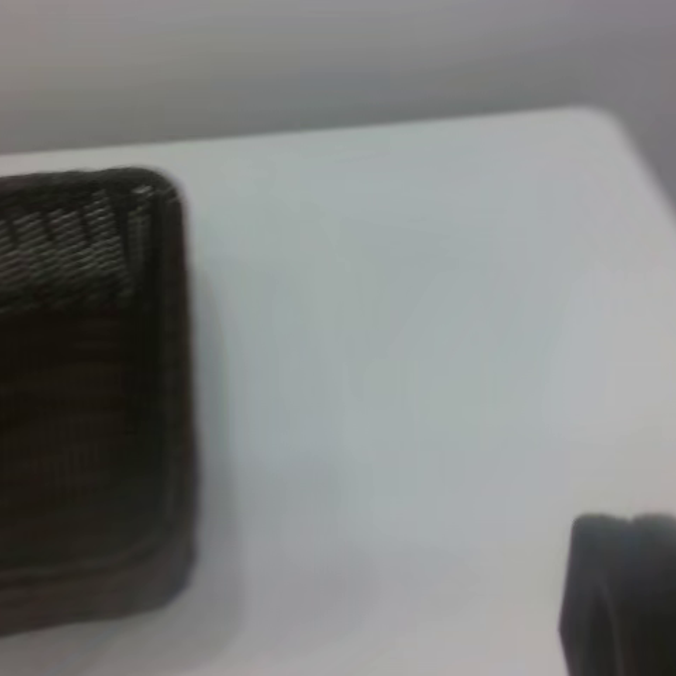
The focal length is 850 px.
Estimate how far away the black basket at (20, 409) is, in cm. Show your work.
True size ~ 26.5 cm
Edges: (23, 175), (23, 631)
Size in the image = 631 - 175 = 456 px
Depth = focal length * true size / size in the image = 850 * 26.5 / 456 = 49.4 cm
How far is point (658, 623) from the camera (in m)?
0.095
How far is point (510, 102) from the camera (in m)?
0.754
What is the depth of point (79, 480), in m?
0.486
